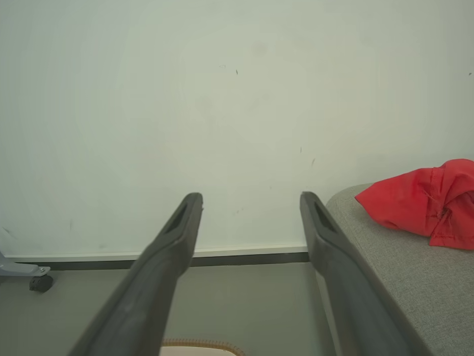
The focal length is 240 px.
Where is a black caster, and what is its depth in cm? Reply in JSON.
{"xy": [39, 282], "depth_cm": 74.5}
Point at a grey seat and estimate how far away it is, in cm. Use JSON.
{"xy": [467, 285], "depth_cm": 26.7}
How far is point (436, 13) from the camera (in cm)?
50.7
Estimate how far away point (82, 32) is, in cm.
55.6
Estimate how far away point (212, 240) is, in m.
0.778
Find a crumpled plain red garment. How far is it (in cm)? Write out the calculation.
Position in the image: (440, 202)
Endpoints: (430, 167), (453, 248)
Size in the image = √((453 − 430)² + (248 − 167)²) = 84 px
True size ≈ 11.1 cm
Depth = focal length × true size / size in the image = 240 × 11.1 / 84 = 31.7 cm
